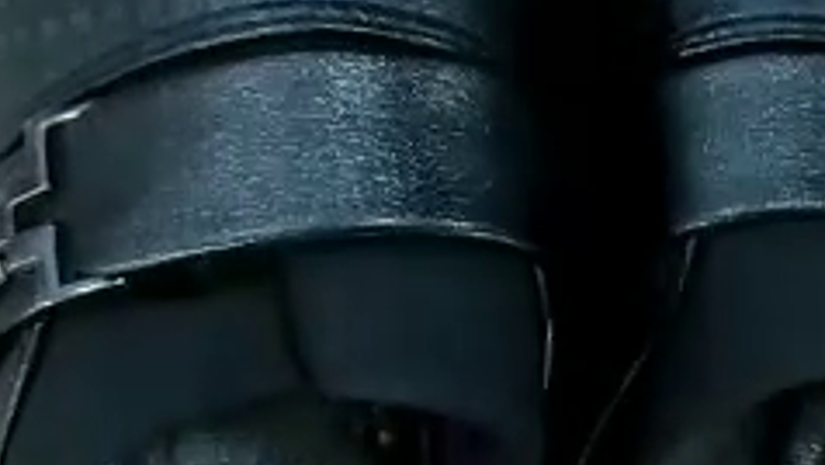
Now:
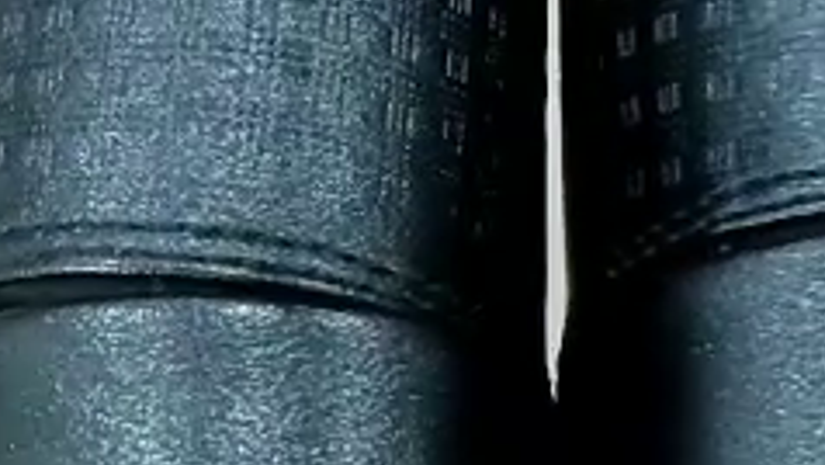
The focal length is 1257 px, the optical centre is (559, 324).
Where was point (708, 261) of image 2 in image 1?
moved
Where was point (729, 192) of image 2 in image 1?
moved
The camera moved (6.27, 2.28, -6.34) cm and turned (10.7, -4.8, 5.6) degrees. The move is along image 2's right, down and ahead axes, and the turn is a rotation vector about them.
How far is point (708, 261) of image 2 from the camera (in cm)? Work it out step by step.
Same point in image 1: it moved, so can't triangulate
Depth by eye ≈ 9.7 cm
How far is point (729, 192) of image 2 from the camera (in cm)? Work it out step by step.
Same point in image 1: it moved, so can't triangulate
Depth by eye ≈ 9.7 cm
